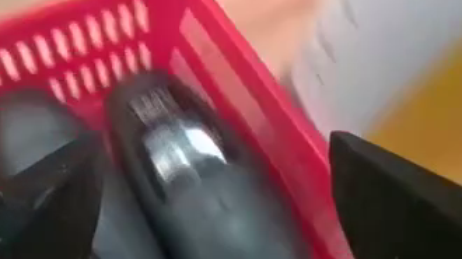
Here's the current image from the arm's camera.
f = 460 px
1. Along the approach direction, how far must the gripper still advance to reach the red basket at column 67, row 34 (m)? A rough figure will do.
Approximately 0.07 meters
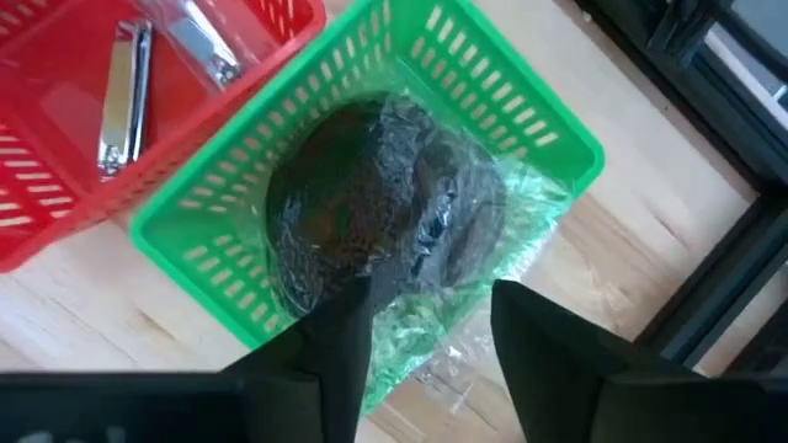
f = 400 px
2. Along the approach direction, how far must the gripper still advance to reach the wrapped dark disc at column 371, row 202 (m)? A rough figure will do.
Approximately 0.05 meters
